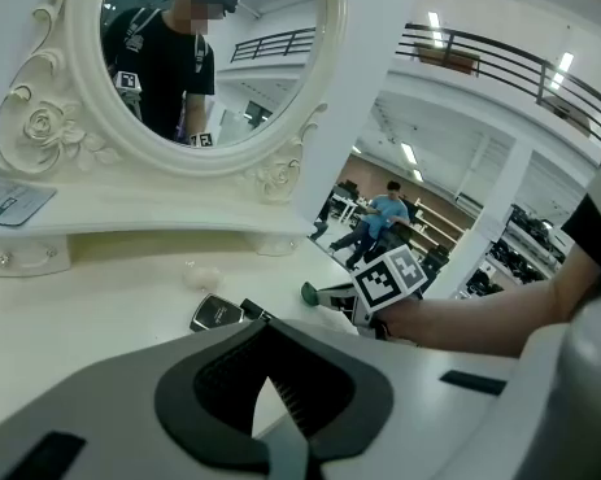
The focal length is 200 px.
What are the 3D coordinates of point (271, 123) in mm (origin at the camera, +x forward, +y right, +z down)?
(422, -60, -280)

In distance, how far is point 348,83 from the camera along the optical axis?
0.499 metres

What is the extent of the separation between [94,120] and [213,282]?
323 millimetres

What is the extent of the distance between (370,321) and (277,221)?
1.015 feet

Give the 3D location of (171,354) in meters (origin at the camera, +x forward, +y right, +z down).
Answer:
(0.063, -0.050, 0.048)

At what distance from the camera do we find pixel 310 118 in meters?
0.462

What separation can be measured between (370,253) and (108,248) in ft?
10.799

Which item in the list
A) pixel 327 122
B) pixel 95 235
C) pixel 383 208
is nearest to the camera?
pixel 95 235

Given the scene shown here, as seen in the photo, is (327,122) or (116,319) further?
(327,122)

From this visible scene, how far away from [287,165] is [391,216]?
8.640 ft

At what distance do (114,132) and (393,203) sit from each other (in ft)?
10.215

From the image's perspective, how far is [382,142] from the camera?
4.057 metres

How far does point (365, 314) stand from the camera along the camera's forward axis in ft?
0.943

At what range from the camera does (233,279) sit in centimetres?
36.1

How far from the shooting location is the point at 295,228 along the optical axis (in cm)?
49.8

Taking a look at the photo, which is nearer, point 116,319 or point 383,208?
point 116,319

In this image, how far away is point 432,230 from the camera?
461.0 cm

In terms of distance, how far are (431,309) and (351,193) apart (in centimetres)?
464.1

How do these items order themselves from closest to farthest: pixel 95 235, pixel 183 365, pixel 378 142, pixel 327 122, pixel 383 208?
pixel 183 365 → pixel 95 235 → pixel 327 122 → pixel 383 208 → pixel 378 142

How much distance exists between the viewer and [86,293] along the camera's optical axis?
164 mm

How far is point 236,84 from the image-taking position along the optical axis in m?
3.662

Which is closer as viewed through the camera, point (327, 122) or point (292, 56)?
point (327, 122)

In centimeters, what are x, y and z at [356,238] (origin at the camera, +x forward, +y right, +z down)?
(295.8, 83.8, -2.6)
